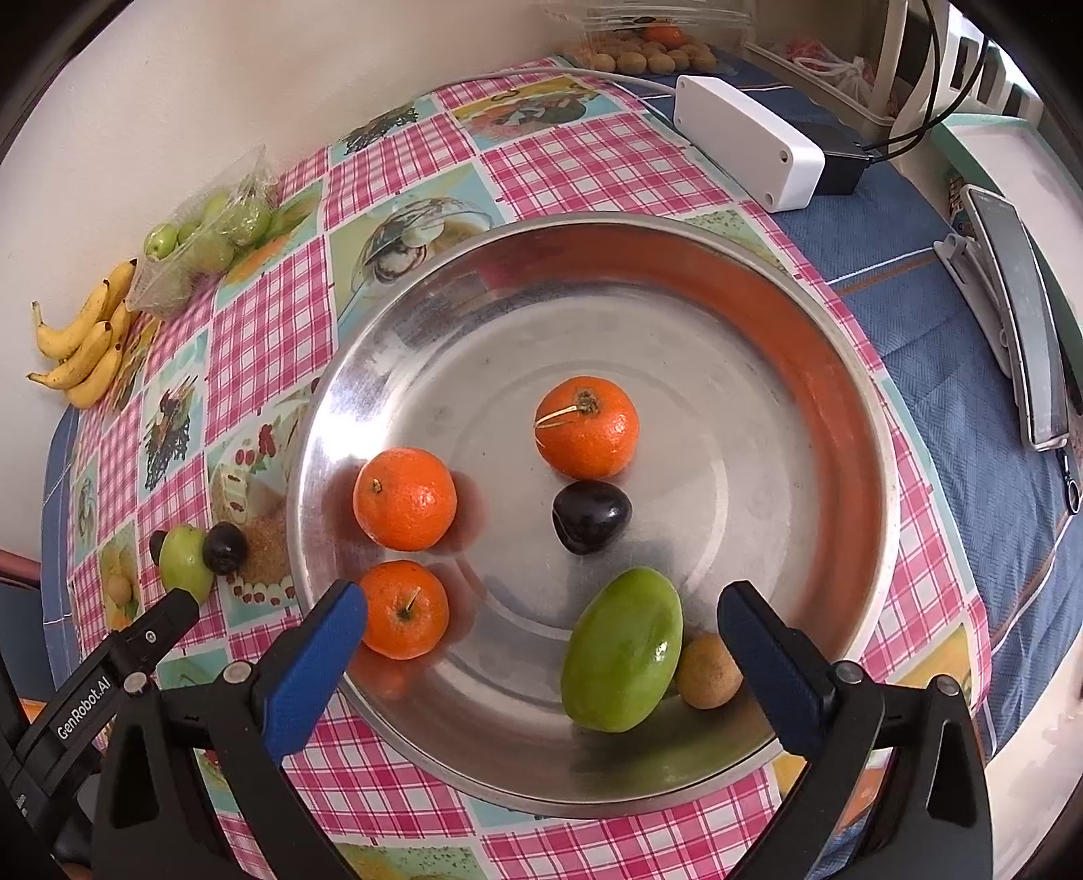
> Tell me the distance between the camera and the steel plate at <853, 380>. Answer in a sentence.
The distance between the lens and the steel plate at <853, 380> is 0.115 meters.
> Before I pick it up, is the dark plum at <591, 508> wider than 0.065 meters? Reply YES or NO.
NO
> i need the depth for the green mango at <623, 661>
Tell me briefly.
The green mango at <623, 661> sits 0.110 meters from the camera.
